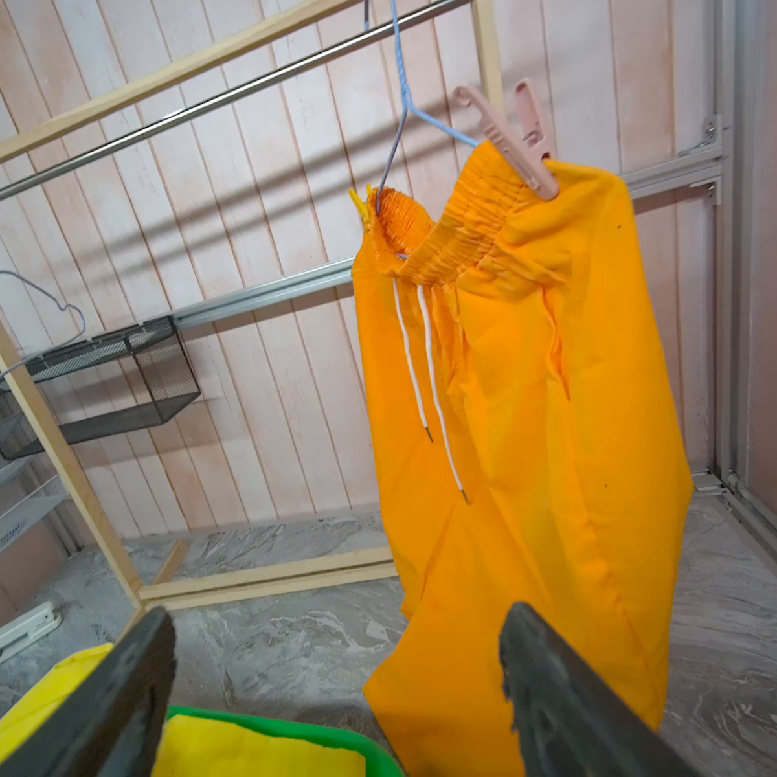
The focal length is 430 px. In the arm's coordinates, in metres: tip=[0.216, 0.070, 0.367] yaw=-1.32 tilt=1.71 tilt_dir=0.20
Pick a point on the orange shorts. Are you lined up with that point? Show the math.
Orange shorts: at (519, 403)
Where the gripper would land if lowered straight down: below the image
Offset right in the image ~ 0.116 m
Offset up in the image ~ 0.242 m
Image right, in the arm's axes = (cos(yaw), sin(yaw)) = (cos(-1.32), sin(-1.32)) = (0.248, -0.969)
Image up, in the arm's axes = (-sin(yaw), cos(yaw)) = (0.969, 0.248)
Move = offset right * image right + offset up * image up = 0.116 * (0.248, -0.969) + 0.242 * (0.969, 0.248) = (0.263, -0.052) m
New position = tip + move = (0.216, 0.070) + (0.263, -0.052) = (0.479, 0.018) m
Length of the move = sqrt(0.263**2 + (-0.052)**2) = 0.268 m
Lined up (within 0.02 m)? 0.268 >= 0.02, so no
